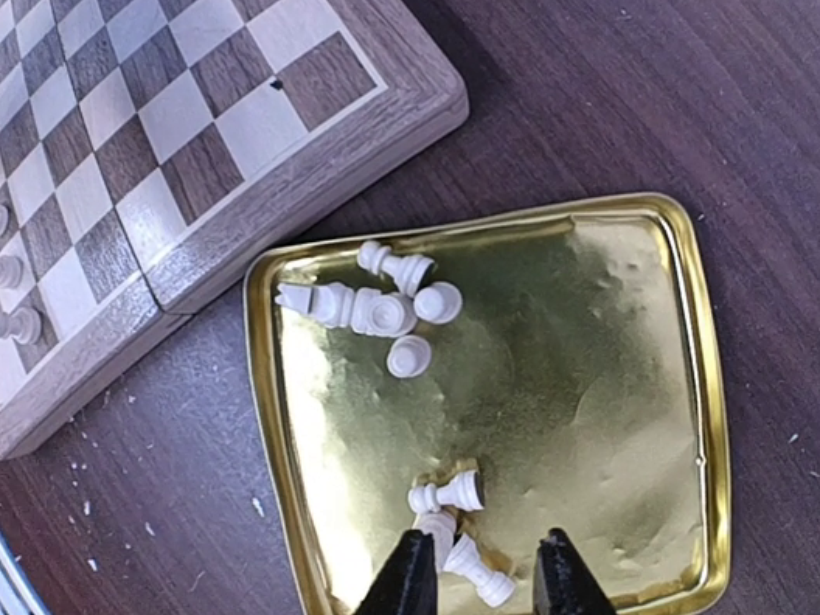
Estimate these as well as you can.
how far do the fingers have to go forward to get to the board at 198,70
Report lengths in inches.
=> Looks like 5.5in.
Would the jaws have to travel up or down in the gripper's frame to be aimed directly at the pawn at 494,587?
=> The gripper should go down.
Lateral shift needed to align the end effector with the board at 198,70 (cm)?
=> 11.7cm left.
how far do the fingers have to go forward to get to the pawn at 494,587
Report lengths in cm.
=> Something like 5.2cm.
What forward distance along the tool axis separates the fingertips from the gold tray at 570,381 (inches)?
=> Approximately 4.0in.
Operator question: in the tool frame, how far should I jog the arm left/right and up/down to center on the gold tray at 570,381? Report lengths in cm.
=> The gripper should go 3.4cm right and 3.2cm down.
